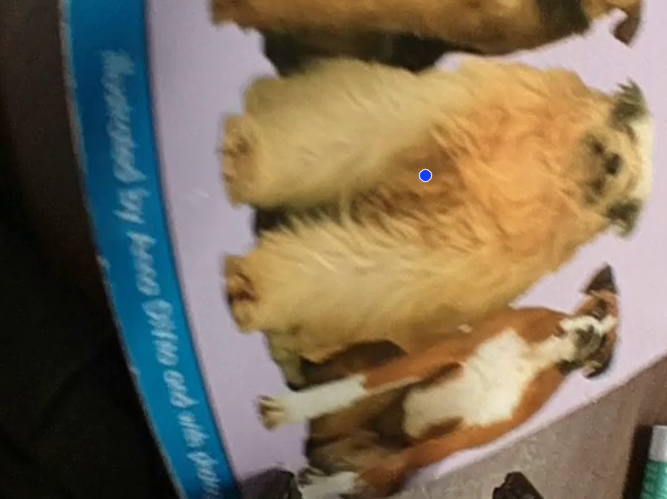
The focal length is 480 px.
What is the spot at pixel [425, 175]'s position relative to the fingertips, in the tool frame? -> 5 millimetres to the right, 61 millimetres up and 28 millimetres forward
